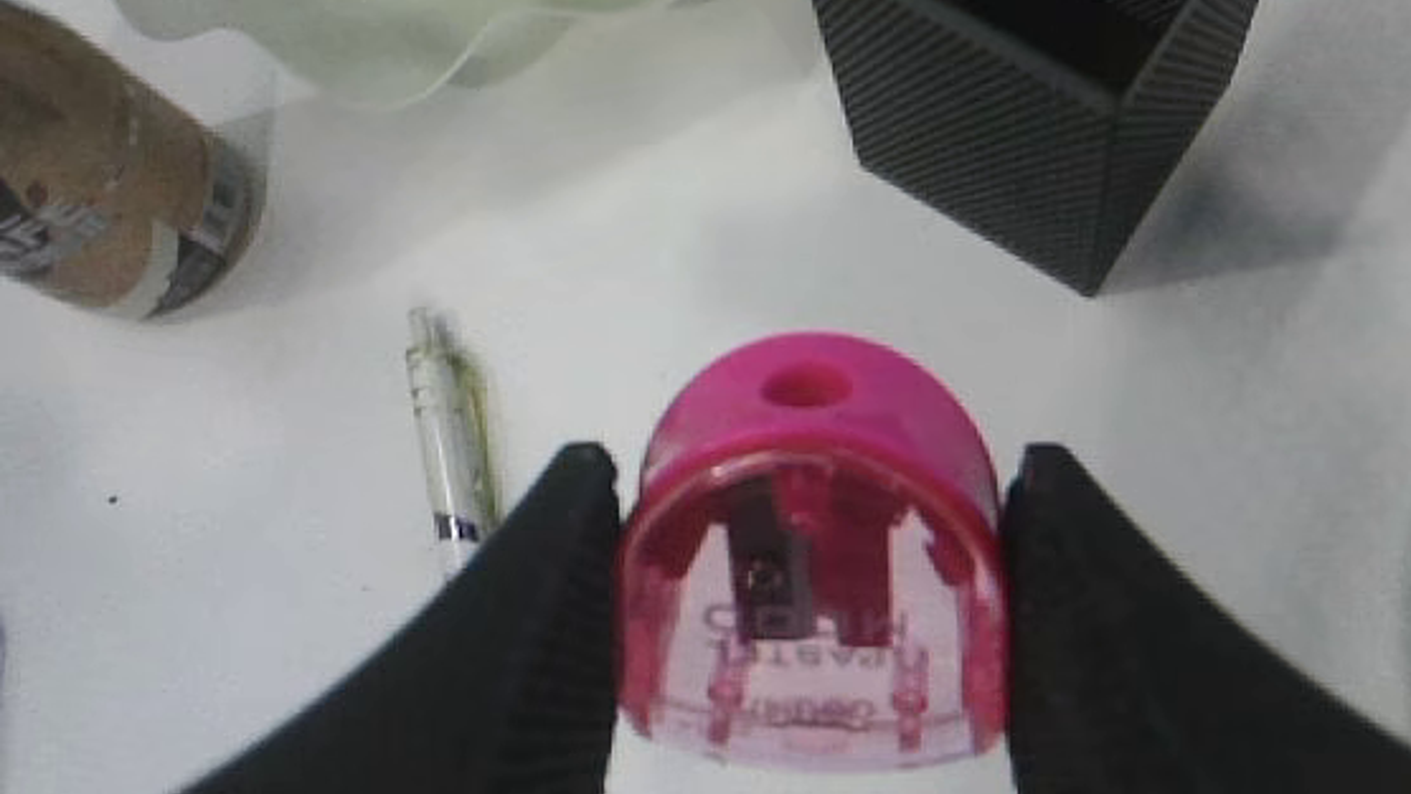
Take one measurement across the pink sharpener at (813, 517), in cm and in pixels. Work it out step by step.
Actual size ~ 4.1 cm
Endpoints: (813, 336), (813, 767)
Apparent size = 767 - 336 = 431 px
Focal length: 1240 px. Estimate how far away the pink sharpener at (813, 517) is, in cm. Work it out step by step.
Depth = focal length * actual size / apparent size = 1240 * 4.1 / 431 = 11.8 cm
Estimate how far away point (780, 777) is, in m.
0.277
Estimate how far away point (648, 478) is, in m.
0.110
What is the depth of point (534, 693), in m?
0.081
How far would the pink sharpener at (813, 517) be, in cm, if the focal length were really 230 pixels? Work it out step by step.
Depth = focal length * actual size / apparent size = 230 * 4.1 / 431 = 2.2 cm
